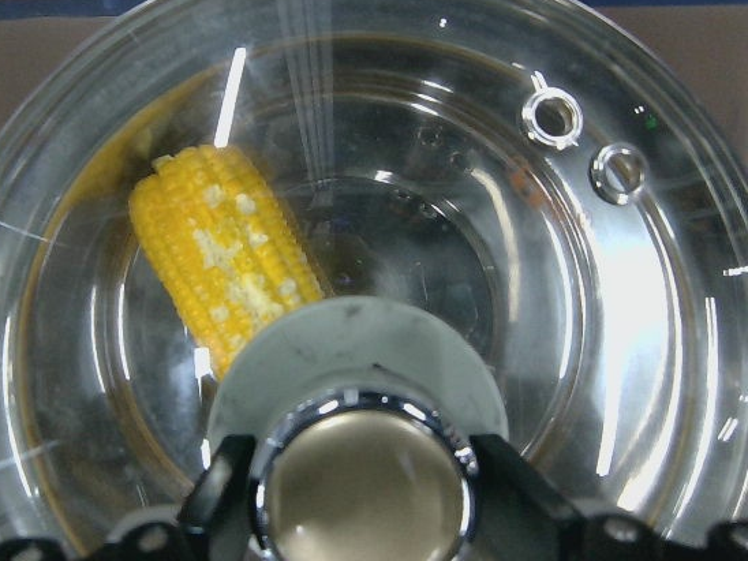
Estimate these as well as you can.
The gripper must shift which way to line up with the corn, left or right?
left
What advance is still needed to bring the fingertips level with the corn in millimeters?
60 mm
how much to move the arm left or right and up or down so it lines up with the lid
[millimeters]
right: 51 mm / up: 78 mm
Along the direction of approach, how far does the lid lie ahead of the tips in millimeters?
96 mm
